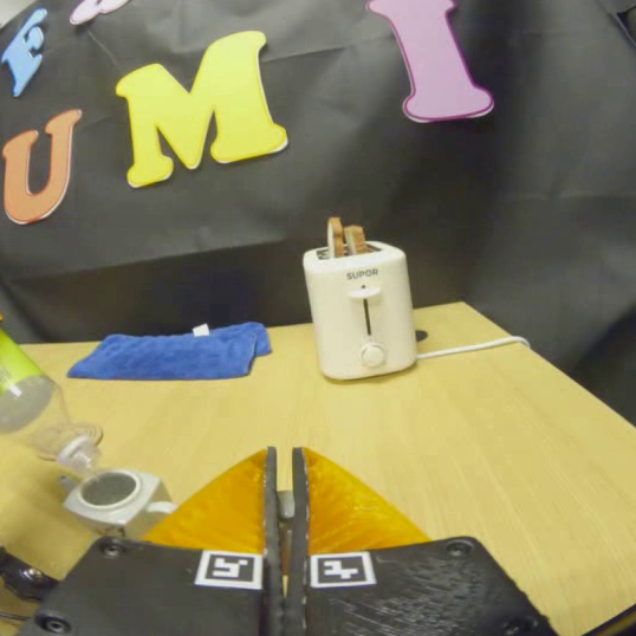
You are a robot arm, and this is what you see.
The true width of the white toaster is 12.3 centimeters.
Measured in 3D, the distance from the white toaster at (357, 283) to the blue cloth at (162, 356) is 37.7 centimeters.
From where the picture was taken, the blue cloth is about 64.8 centimeters away.
